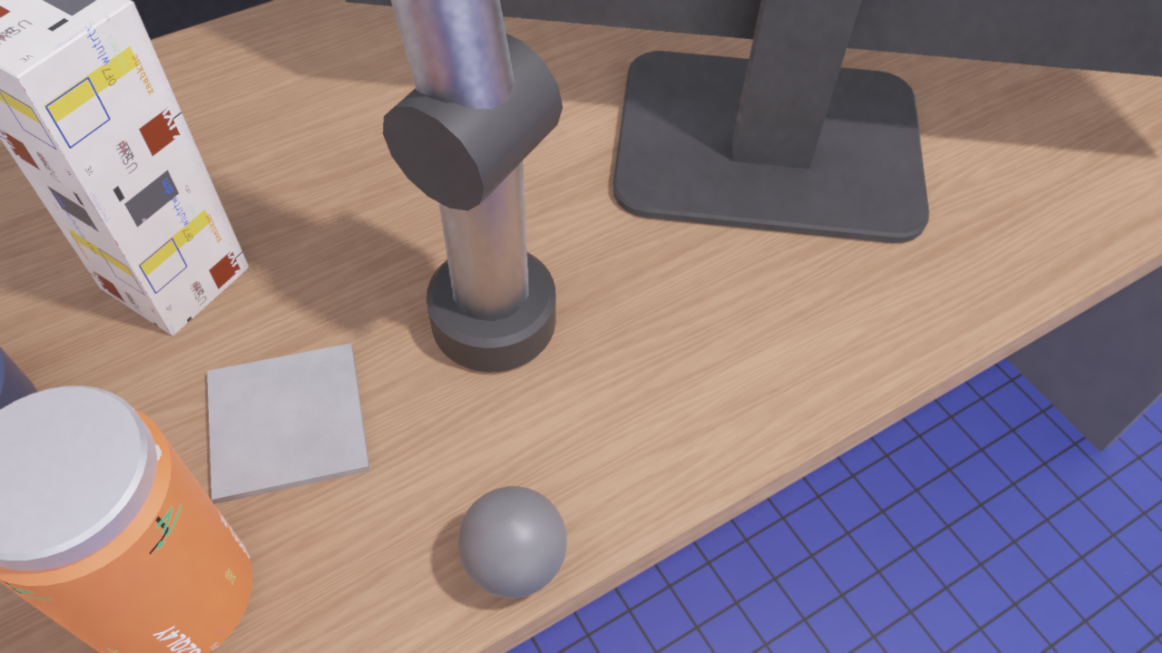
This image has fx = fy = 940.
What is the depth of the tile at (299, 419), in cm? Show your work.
Actual span ≈ 8.7 cm
Endpoints: (210, 437), (360, 408)
Apparent span = √((360 - 210)² + (437 - 408)²) = 153 px
Depth = focal length · actual span / apparent span = 940 · 8.7 / 153 = 53.5 cm
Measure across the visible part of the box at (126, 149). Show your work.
Actual span ≈ 9.4 cm
Endpoints: (35, 190), (186, 124)
Apparent span = √((186 - 35)² + (190 - 124)²) = 165 px
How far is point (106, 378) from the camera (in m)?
0.573
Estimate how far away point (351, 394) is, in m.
0.563
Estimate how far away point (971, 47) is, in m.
0.604
